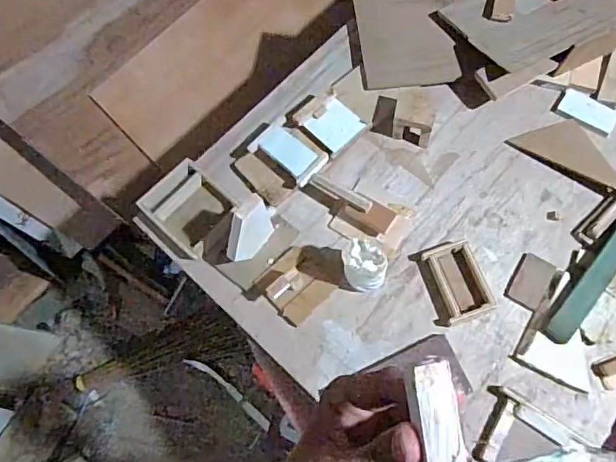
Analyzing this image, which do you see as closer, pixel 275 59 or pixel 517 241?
pixel 517 241

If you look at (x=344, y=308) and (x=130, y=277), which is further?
(x=130, y=277)

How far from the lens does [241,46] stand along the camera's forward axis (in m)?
1.409

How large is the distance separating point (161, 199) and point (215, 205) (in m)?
0.090

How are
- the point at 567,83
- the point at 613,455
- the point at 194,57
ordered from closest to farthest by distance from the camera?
the point at 613,455
the point at 567,83
the point at 194,57

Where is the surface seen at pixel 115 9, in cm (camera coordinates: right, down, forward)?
(-43.4, -51.0, 115.1)

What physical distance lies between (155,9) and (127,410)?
1.108m

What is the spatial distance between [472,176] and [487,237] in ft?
0.366

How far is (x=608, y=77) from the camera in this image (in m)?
0.853

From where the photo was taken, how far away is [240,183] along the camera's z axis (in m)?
0.889

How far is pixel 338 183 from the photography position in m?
0.863

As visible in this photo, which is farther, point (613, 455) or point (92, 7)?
point (92, 7)

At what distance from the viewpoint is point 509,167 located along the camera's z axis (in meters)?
0.840

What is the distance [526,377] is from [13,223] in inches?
51.73

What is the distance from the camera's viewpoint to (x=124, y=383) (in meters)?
1.571

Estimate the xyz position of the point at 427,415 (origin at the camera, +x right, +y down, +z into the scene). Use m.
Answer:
(0.053, 0.079, 0.220)

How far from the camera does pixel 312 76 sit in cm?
95.0

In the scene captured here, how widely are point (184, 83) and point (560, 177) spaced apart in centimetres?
97.6

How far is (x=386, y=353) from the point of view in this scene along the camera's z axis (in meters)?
0.770

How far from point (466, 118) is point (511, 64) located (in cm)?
12.5

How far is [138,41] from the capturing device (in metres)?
1.215

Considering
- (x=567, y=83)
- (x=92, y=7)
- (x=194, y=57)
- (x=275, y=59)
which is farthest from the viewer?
(x=275, y=59)

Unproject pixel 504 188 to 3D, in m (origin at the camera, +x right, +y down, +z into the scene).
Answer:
(0.342, -0.075, 0.829)
